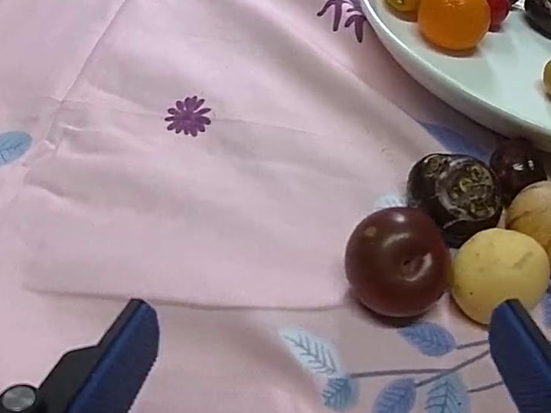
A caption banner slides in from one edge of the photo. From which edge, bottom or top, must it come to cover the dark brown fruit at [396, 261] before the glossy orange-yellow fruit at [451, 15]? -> Bottom
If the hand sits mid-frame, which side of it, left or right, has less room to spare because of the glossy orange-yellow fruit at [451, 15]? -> Right
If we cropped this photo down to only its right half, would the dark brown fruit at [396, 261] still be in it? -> Yes
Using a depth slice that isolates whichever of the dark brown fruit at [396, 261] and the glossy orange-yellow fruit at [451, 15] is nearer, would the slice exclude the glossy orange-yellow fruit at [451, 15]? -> Yes
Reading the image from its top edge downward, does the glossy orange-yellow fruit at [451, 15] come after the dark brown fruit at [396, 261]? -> No
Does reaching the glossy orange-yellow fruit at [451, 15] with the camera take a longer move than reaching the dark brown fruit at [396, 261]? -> Yes
